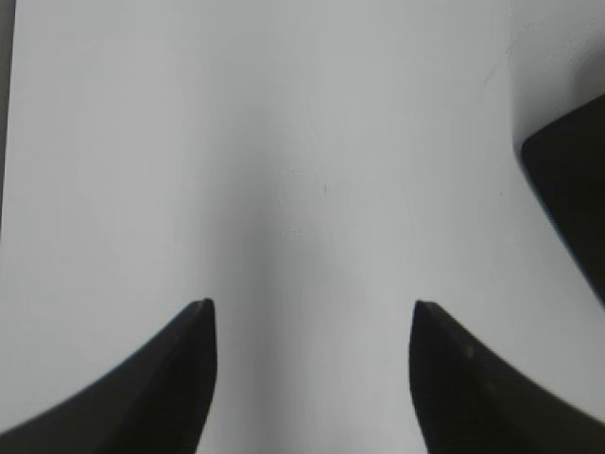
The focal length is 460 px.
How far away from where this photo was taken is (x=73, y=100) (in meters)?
0.39

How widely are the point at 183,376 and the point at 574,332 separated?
319 mm

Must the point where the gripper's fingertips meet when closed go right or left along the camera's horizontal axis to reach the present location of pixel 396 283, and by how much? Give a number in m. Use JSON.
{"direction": "right", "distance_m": 0.065}

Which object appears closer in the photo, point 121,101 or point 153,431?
point 153,431

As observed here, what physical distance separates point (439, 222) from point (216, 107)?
0.652 ft

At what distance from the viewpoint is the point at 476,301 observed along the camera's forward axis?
0.34m

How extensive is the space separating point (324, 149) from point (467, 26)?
0.15m

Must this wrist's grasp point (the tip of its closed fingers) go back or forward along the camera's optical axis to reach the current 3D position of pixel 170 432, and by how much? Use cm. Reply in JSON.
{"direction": "back", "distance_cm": 3.3}

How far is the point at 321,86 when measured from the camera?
1.220 feet

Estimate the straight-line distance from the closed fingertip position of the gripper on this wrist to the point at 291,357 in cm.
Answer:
23.4

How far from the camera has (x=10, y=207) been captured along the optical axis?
0.38 m

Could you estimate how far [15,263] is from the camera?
37.4 cm

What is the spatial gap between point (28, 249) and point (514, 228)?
376 mm

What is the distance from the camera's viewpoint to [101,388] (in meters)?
0.08

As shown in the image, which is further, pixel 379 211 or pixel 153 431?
pixel 379 211

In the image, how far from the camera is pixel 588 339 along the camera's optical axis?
32.5 cm

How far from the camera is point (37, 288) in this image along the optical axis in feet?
1.21

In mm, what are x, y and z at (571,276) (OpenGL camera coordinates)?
(189, -44, -332)

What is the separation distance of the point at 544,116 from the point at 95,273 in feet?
1.20

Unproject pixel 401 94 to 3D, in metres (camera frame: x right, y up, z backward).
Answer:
(0.075, 0.094, -0.365)

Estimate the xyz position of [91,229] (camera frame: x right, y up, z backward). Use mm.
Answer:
(-171, -12, -372)

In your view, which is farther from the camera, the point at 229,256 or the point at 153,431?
the point at 229,256

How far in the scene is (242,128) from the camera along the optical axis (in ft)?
1.22

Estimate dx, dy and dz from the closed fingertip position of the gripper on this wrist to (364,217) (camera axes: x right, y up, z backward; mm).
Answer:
(43, 30, -233)

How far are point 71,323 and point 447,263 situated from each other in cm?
29.0
